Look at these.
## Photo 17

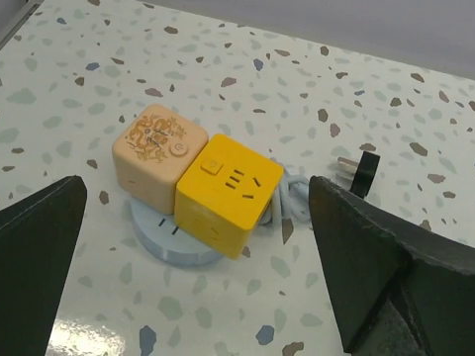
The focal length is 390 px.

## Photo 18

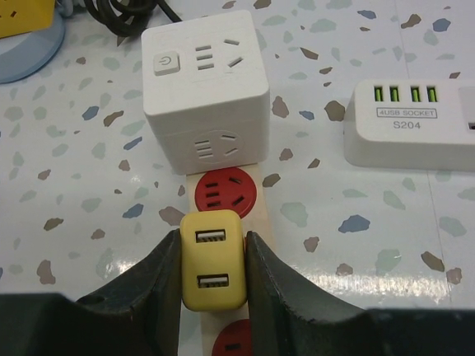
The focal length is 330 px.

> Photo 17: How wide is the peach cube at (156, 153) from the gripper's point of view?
5.4cm.
